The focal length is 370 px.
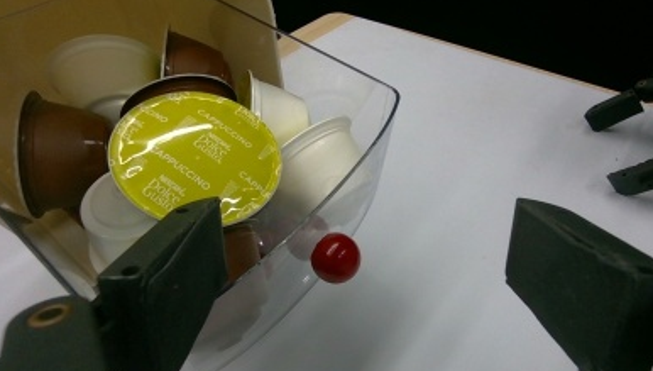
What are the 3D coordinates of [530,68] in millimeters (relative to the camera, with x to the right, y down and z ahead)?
(242, -139, 428)

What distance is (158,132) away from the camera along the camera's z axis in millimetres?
130

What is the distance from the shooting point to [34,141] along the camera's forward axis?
0.131m

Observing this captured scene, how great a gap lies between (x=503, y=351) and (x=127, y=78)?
25.3 centimetres

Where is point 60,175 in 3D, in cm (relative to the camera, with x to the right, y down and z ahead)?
(-9.6, -0.4, 13.5)

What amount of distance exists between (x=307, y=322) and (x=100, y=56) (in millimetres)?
186

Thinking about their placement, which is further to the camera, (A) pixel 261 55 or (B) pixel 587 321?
(A) pixel 261 55

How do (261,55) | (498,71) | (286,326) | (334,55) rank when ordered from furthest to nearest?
(334,55), (498,71), (286,326), (261,55)

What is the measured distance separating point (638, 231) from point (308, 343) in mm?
256

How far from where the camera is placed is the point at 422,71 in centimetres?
43.4

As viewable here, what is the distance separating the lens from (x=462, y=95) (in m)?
0.396

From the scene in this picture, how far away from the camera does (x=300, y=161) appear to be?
0.154 m

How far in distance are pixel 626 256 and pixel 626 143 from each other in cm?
34.8

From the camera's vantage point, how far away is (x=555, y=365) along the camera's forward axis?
0.209 m

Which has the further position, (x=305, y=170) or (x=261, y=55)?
(x=261, y=55)

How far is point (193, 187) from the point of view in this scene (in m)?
0.109

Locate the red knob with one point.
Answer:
[335, 258]

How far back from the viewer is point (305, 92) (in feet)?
0.604
